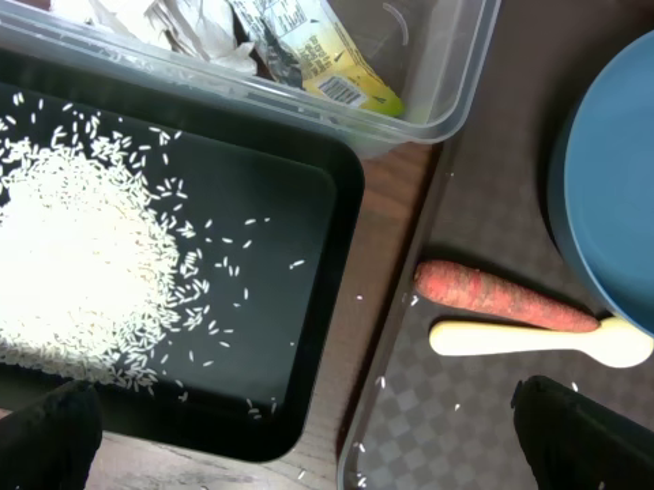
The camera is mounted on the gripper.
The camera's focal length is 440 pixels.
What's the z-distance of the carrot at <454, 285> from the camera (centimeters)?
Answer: ~26.9 centimeters.
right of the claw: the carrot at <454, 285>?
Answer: Yes.
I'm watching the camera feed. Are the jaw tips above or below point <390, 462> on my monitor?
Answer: Above.
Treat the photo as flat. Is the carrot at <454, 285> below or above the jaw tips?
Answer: Above.
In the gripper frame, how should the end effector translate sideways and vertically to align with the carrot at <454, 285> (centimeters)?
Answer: 9.1 centimeters right; 6.8 centimeters down.
